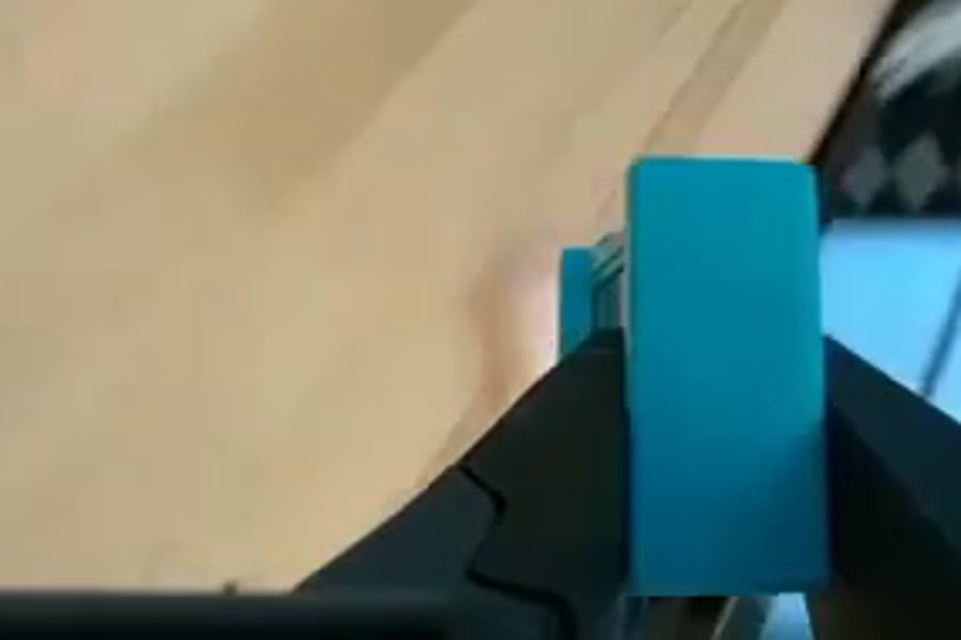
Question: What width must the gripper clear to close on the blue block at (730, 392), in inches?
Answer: I'd put it at 0.6 inches.

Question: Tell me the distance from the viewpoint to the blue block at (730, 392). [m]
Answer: Roughly 0.087 meters from the viewpoint.

